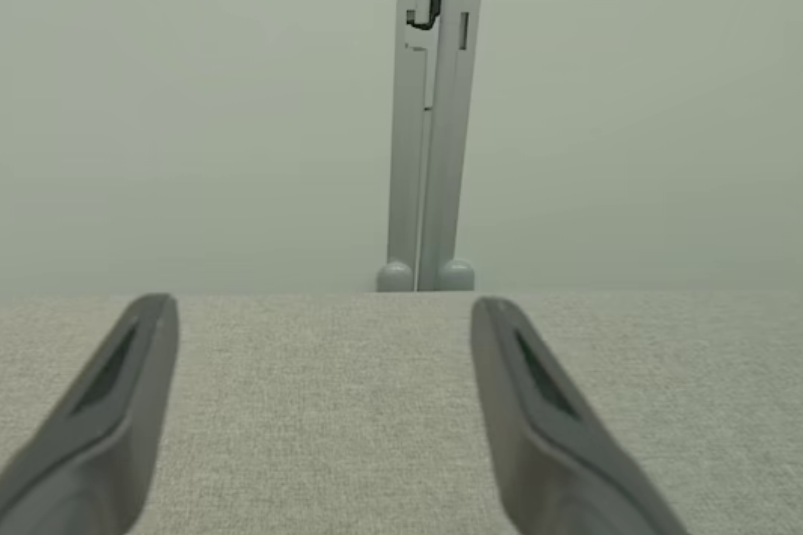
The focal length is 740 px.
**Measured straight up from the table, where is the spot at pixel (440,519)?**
0.000 metres

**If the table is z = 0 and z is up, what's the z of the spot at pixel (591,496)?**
0.162 metres

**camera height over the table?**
0.214 metres

